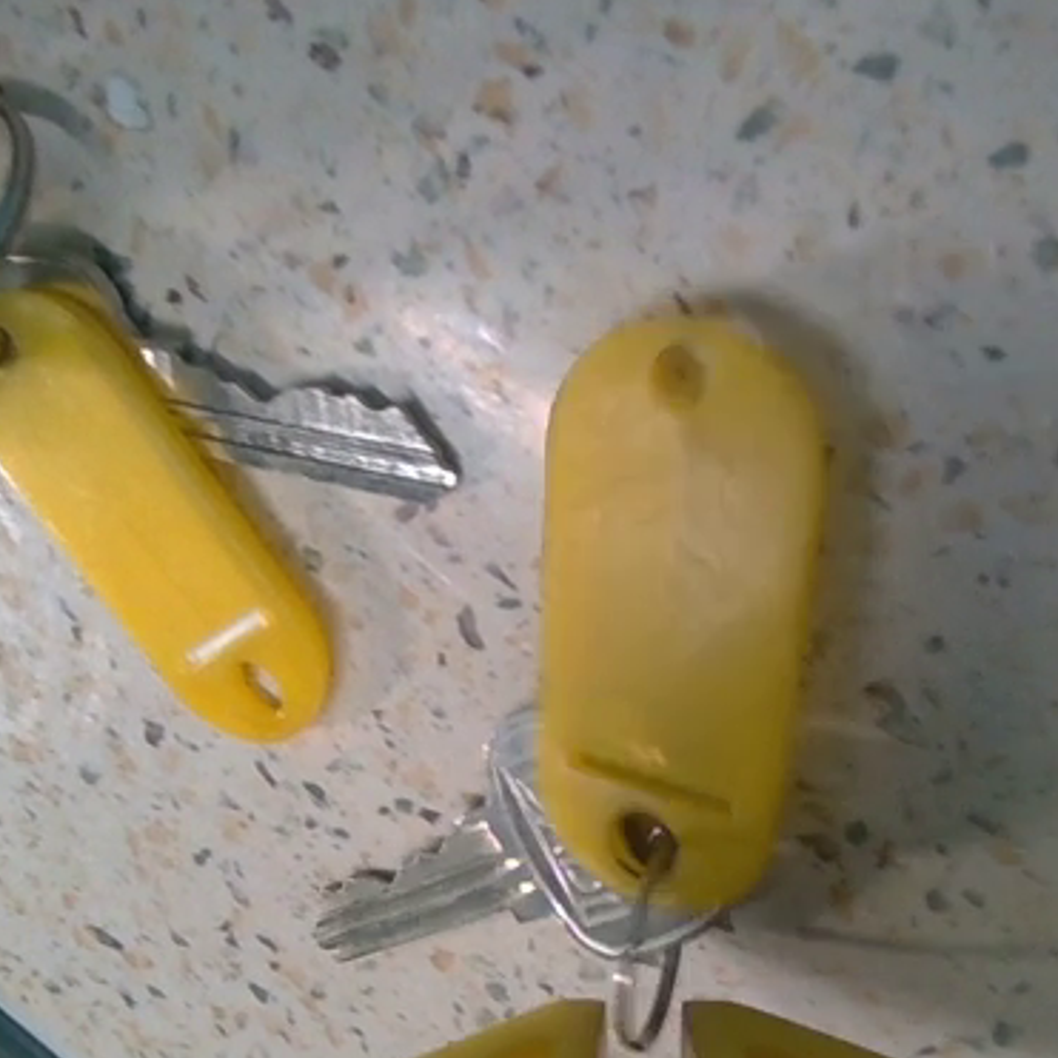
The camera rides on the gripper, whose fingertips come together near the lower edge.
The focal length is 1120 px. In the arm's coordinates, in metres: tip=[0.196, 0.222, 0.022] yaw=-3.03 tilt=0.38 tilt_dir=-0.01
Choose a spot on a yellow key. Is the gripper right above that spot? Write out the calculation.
Yellow key: at (685, 429)
Spot straight below the gripper: (694, 961)
Offset right in the picture ≈ 0.001 m
Offset up in the picture ≈ 0.051 m
Picture right, in the arm's axes = (cos(yaw), sin(yaw)) = (cos(-3.03), sin(-3.03)) = (-0.994, -0.111)
Picture up, in the arm's axes = (-sin(yaw), cos(yaw)) = (0.111, -0.994)
Move = offset right × picture right + offset up × picture up = 0.001 × (-0.994, -0.111) + 0.051 × (0.111, -0.994) = (0.005, -0.051) m
New position = tip + move = (0.196, 0.222) + (0.005, -0.051) = (0.201, 0.171) m
Distance to move = √(0.005² + (-0.051)²) = 0.051 m
Lined up (within 0.02 m)? 0.051 ≥ 0.02, so no
